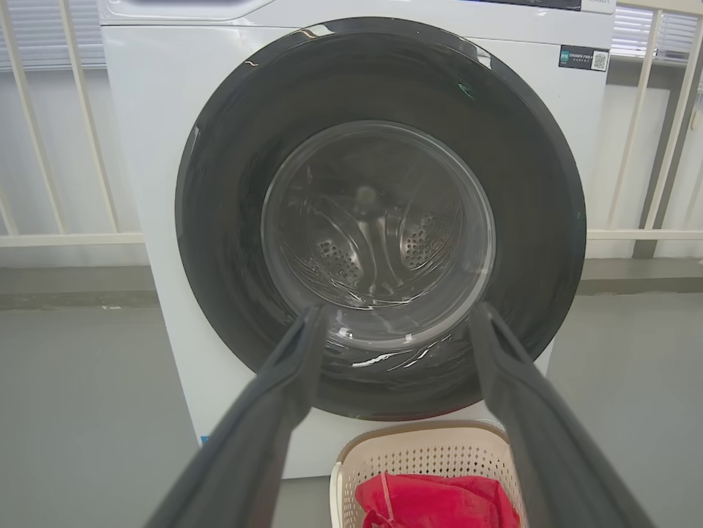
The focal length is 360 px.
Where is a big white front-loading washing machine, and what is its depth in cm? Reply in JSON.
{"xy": [359, 133], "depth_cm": 43.8}
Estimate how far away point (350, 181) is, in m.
0.494
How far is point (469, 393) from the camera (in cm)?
53.2
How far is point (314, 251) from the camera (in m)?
0.536
